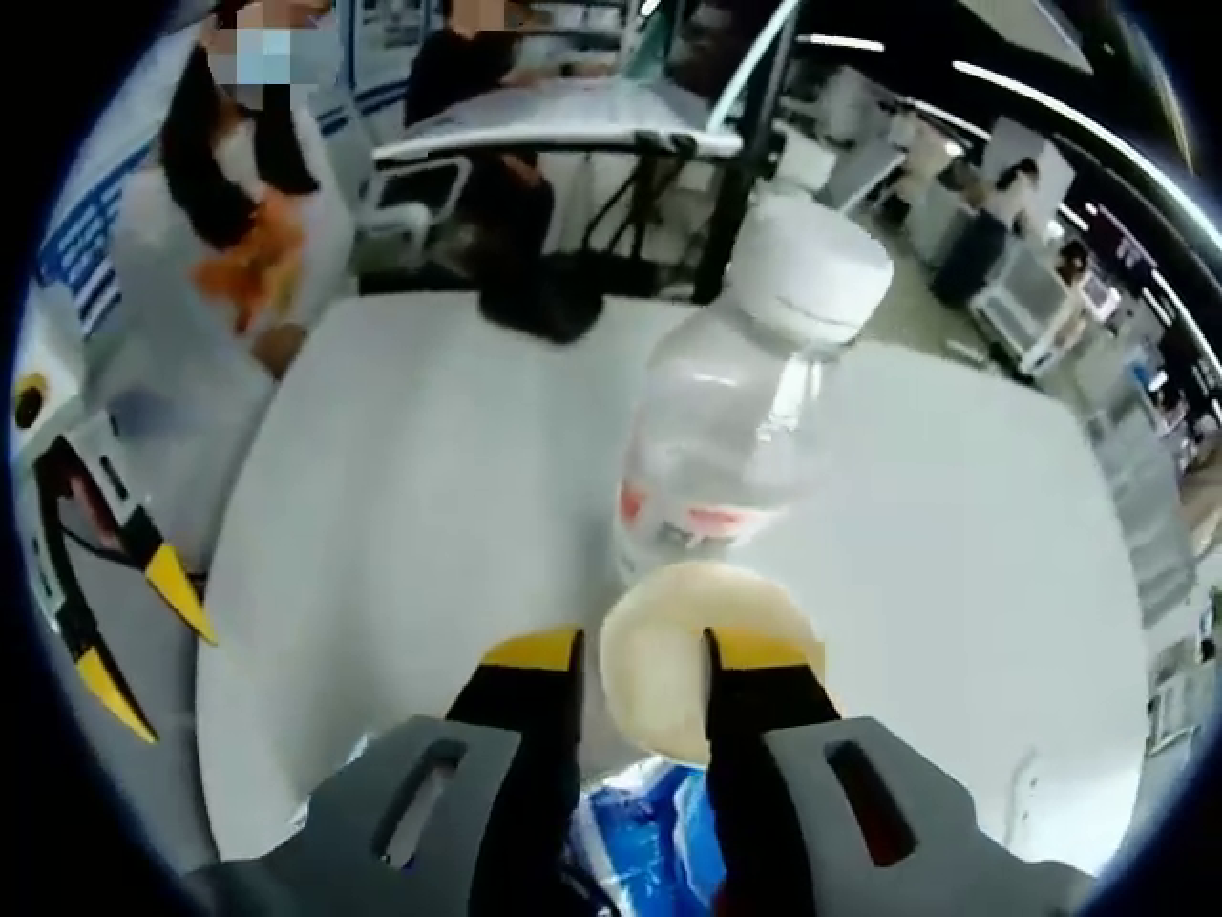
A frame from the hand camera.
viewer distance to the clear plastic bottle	9.0 centimeters.
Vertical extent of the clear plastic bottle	17.2 centimeters.
